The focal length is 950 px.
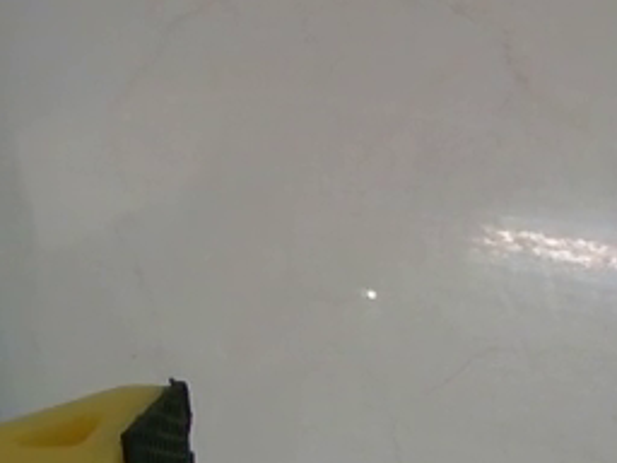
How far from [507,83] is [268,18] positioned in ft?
0.28

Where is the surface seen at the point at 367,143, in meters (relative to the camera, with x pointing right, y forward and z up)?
(0.019, 0.296, 0.028)

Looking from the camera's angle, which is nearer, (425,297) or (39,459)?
(39,459)

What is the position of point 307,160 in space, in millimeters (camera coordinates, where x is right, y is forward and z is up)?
(0, 314, 24)

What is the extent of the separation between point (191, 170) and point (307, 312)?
0.218ft

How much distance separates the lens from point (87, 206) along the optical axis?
1.307ft

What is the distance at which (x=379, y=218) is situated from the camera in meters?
0.30

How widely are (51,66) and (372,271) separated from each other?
156 mm

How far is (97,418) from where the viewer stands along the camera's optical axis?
0.286ft

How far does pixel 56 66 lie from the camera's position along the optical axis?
0.37m

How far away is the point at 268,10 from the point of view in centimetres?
29.9

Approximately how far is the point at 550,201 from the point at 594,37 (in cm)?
5.1

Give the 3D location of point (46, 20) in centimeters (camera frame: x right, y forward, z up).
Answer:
(-10.0, 36.8, 8.1)

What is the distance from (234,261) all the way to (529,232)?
12.3 centimetres

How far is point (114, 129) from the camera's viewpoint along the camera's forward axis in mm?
368

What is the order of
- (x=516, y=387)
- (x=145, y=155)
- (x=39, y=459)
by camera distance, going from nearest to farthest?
(x=39, y=459) → (x=516, y=387) → (x=145, y=155)

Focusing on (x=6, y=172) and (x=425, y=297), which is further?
(x=6, y=172)

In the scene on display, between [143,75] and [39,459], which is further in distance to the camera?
[143,75]

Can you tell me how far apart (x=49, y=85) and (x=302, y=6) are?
13.7cm

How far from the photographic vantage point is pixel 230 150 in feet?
1.10

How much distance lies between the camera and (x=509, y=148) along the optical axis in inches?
10.45

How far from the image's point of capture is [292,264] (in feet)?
1.11

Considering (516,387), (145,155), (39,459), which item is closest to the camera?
(39,459)
